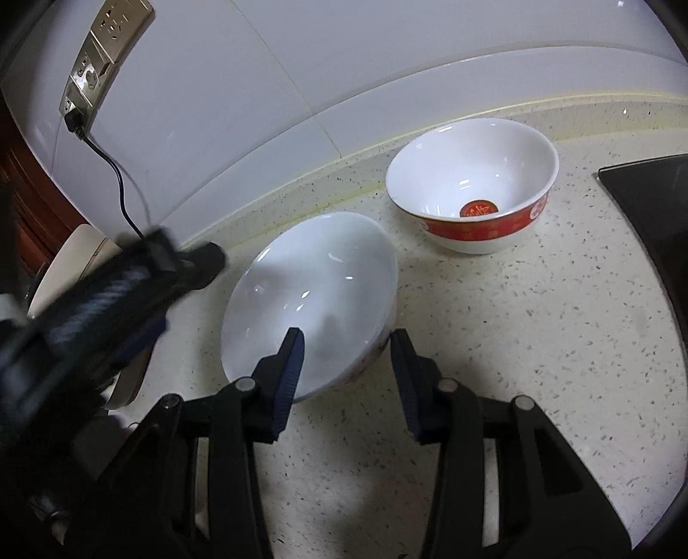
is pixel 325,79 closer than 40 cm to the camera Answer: Yes
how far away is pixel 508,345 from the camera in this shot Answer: The camera is 11.1 cm from pixel 508,345.
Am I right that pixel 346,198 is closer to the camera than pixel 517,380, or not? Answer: No
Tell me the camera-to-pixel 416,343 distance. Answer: About 13.9 cm from the camera.
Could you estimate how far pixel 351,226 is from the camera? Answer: Estimated at 15.5 cm.
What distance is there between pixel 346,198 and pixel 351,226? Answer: roughly 12.0 cm
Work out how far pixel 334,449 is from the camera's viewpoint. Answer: Pixel 334,449 sits about 12.0 cm away.
